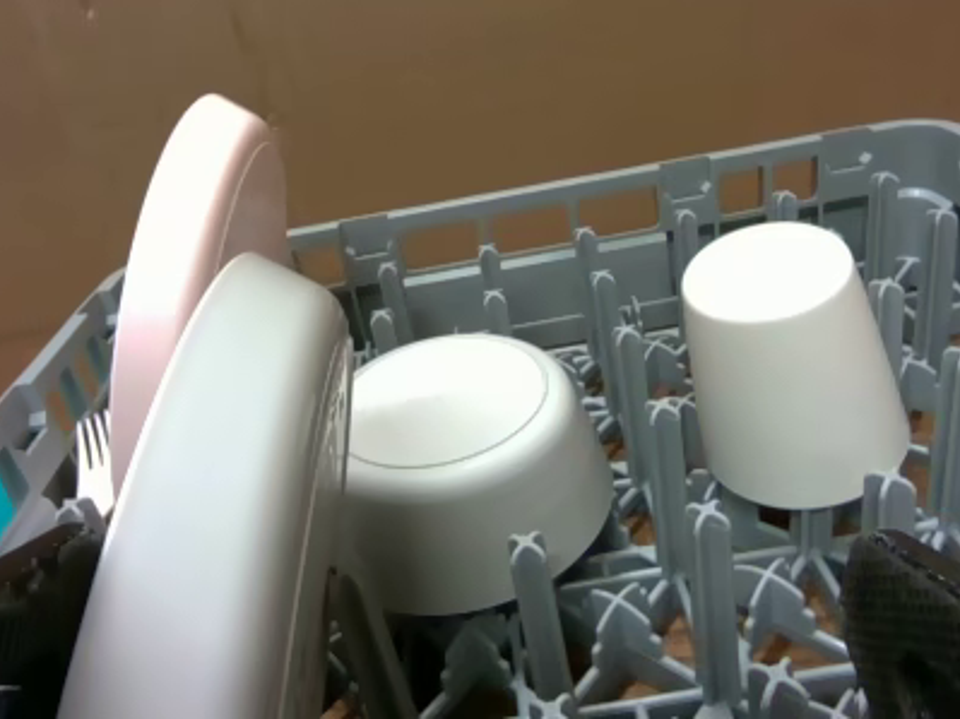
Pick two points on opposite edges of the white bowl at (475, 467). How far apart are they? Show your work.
Actual span ≈ 10.3 cm
Edge pixels: (476, 335), (476, 609)
Span in pixels = 609 − 335 = 274 px
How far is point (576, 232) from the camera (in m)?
0.454
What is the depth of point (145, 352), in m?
0.228
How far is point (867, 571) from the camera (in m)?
0.091
